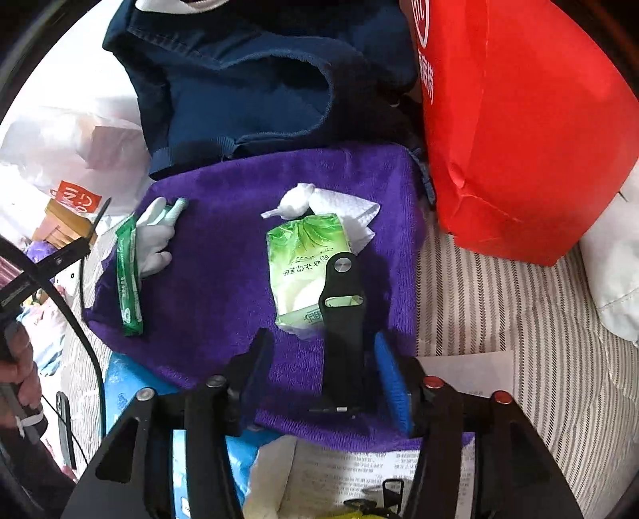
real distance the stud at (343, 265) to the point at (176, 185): 24.4 centimetres
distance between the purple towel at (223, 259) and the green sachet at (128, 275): 11.8 centimetres
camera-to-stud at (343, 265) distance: 14.8 centimetres
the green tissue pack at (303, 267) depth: 15.2 centimetres
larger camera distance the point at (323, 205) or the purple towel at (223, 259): The purple towel at (223, 259)
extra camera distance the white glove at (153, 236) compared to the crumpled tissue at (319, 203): 2.9 centimetres
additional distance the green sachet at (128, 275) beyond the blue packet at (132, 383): 8.6 centimetres
